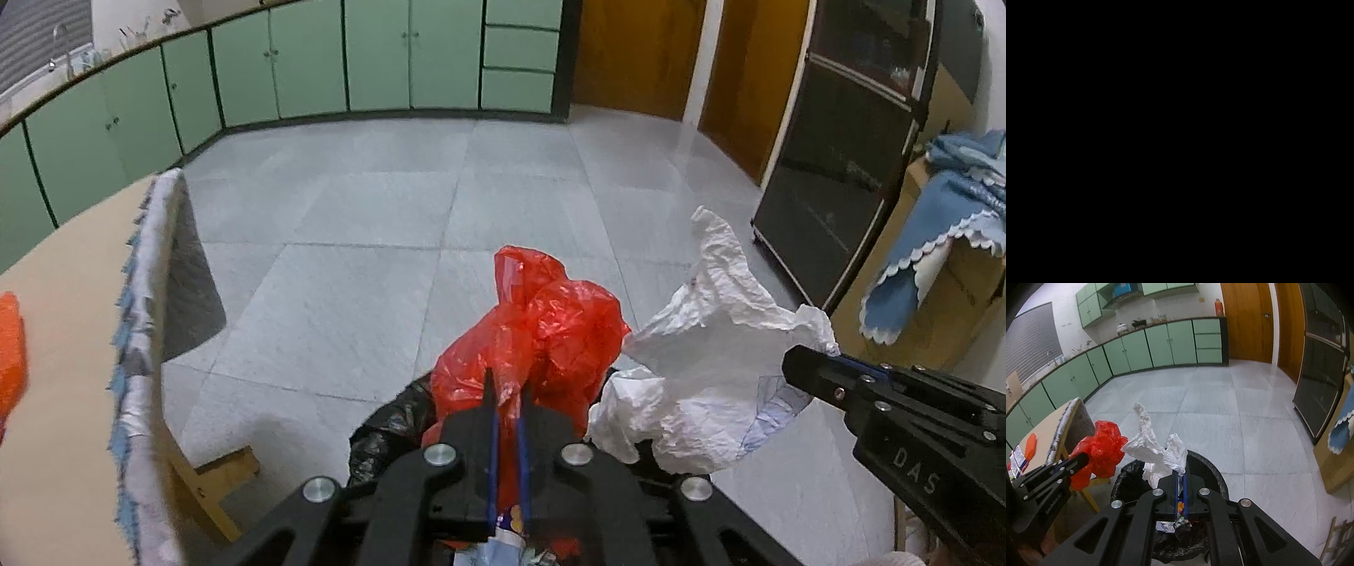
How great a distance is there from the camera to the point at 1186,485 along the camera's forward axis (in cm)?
9.1

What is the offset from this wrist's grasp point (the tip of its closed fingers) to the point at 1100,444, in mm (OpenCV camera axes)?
(-106, -20, 24)

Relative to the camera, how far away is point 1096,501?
0.60 meters

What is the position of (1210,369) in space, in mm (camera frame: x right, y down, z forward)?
(429, -876, 1719)

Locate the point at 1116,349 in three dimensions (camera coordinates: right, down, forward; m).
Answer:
(-1.134, -1.440, 1.852)

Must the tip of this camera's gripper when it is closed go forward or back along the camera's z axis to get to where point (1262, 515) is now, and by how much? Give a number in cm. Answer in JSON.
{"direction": "back", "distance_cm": 7.7}

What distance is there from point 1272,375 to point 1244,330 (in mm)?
982

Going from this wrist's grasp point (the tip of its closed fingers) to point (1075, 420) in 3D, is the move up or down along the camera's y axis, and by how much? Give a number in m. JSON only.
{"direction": "up", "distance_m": 0.087}

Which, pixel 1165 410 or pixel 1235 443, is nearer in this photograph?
pixel 1235 443

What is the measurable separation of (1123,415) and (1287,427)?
1416 mm

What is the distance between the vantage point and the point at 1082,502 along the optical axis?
1.927 feet

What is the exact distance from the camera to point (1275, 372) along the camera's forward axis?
149.9 centimetres

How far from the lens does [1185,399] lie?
1.21m

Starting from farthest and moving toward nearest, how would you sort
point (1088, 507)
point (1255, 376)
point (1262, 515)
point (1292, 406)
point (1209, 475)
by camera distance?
1. point (1255, 376)
2. point (1292, 406)
3. point (1088, 507)
4. point (1209, 475)
5. point (1262, 515)

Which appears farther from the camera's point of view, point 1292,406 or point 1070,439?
point 1292,406

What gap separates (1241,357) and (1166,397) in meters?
1.76

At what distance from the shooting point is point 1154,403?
1.25 meters

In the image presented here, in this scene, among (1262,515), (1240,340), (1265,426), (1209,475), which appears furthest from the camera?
(1240,340)

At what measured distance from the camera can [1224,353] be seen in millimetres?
1600

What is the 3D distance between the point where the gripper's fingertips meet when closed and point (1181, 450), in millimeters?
18

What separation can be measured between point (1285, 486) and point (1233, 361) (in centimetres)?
209.4

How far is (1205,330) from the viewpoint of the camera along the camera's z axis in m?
1.42

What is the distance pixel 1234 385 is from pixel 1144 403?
0.96 metres

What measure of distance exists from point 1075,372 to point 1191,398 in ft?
5.91

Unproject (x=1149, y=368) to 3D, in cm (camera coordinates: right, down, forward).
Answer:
(-52.3, -106.3, 203.4)

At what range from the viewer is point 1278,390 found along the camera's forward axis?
3.755 ft

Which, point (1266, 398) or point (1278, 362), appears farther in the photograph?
point (1278, 362)
